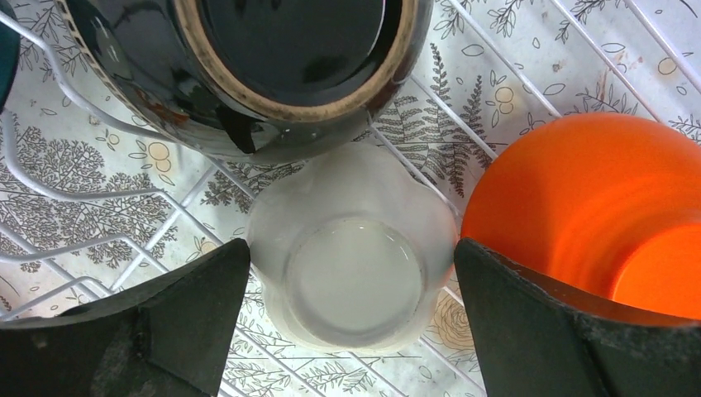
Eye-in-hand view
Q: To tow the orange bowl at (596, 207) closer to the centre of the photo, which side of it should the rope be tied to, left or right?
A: left
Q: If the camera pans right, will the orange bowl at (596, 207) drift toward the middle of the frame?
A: yes
